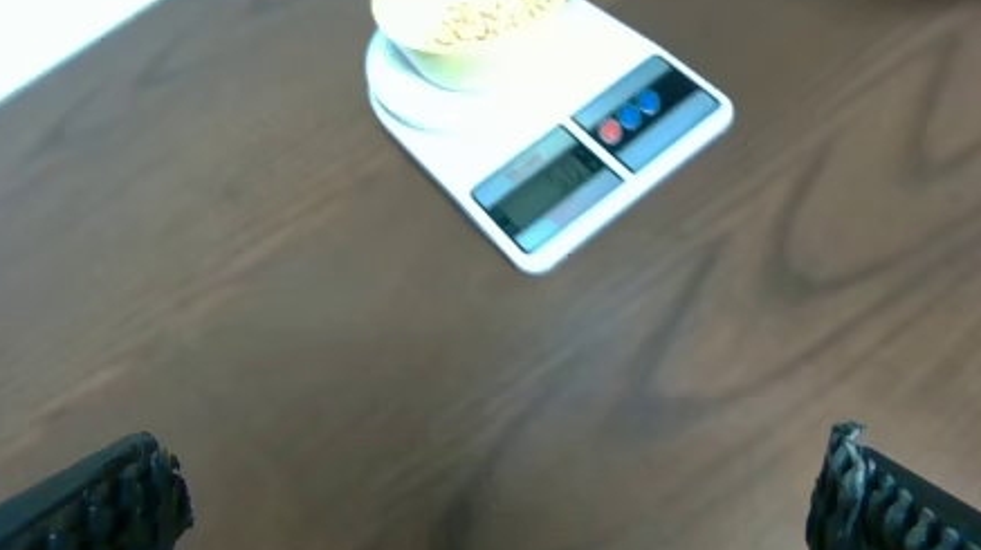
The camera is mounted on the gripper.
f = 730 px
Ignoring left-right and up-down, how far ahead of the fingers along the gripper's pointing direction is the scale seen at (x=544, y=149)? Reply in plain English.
The axial distance from the jaws to the scale seen at (x=544, y=149) is 31.5cm.
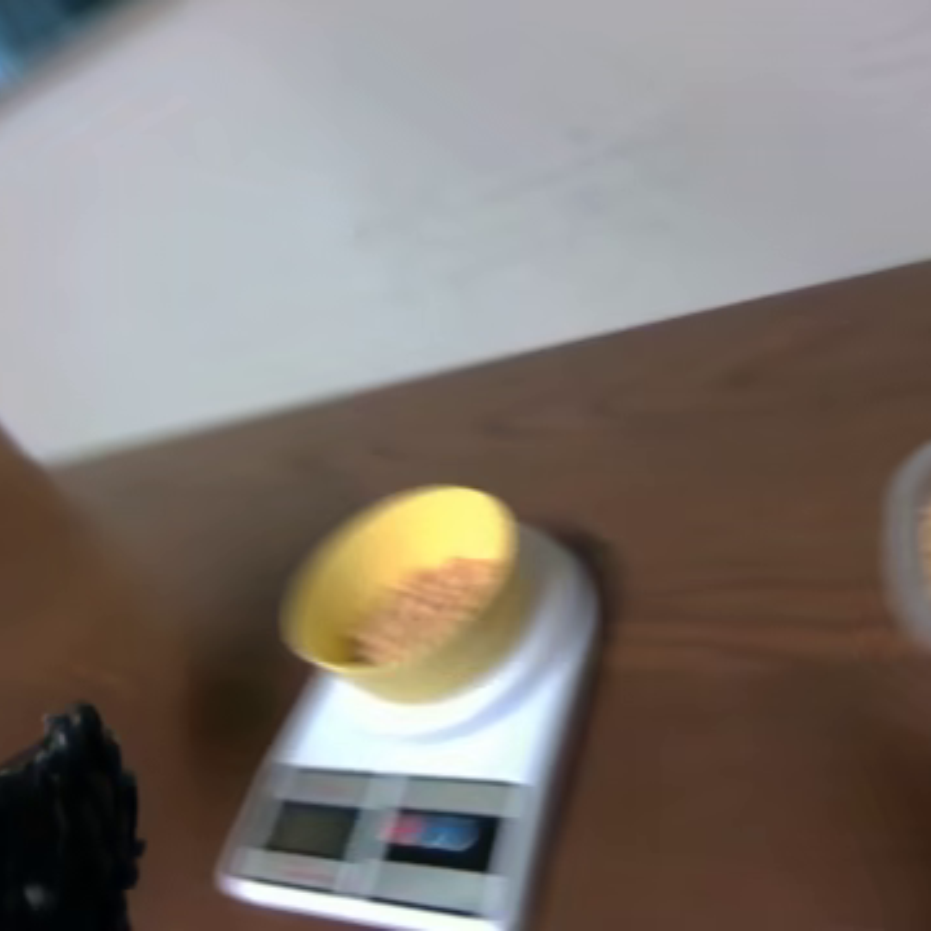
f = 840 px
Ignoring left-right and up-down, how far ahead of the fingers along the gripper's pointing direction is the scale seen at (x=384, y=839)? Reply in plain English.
The axial distance from the jaws to the scale seen at (x=384, y=839) is 19.9cm.
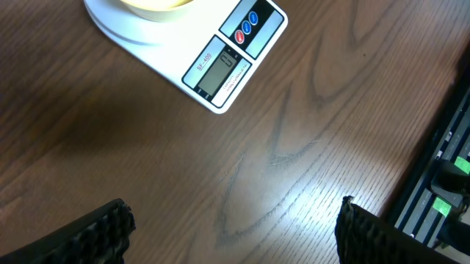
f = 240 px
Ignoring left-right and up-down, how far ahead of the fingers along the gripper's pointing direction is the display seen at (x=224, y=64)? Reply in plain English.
The axial distance from the jaws to the display seen at (x=224, y=64) is 21.2cm.
